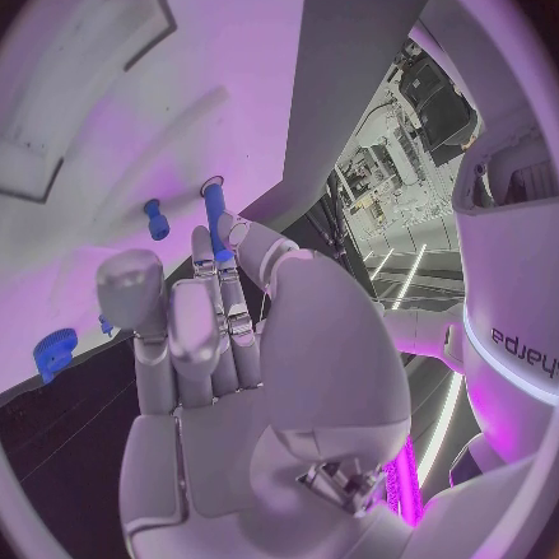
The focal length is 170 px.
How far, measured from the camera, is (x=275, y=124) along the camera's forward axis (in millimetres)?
120

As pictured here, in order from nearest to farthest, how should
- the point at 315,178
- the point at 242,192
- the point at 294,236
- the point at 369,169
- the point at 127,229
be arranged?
the point at 127,229 < the point at 242,192 < the point at 315,178 < the point at 294,236 < the point at 369,169

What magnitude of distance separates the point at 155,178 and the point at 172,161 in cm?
1.3

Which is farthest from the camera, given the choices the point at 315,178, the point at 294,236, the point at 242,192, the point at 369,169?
the point at 369,169

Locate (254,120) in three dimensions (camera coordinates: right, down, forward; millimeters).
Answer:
(-17, -90, 101)

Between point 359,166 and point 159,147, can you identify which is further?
point 359,166

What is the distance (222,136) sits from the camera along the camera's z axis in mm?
94

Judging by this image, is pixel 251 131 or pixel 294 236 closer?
pixel 251 131

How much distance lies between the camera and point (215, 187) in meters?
0.121

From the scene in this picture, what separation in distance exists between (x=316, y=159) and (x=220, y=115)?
209 millimetres

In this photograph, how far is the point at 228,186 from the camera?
0.150 m

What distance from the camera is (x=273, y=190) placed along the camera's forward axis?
0.801 ft

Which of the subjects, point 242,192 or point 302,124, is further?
point 242,192

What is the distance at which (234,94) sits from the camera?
0.241 feet

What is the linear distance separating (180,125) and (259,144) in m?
0.078

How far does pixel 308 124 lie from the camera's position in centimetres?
14.9

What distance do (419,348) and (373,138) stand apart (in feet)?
7.792

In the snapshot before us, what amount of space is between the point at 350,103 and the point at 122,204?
235 millimetres

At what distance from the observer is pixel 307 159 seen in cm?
22.8

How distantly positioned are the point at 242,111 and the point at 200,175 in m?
0.047

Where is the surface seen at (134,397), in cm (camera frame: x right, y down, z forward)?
(-64.1, 42.2, 52.0)

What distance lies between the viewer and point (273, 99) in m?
0.095

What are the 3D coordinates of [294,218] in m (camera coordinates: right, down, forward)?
(0.054, -0.172, 0.589)
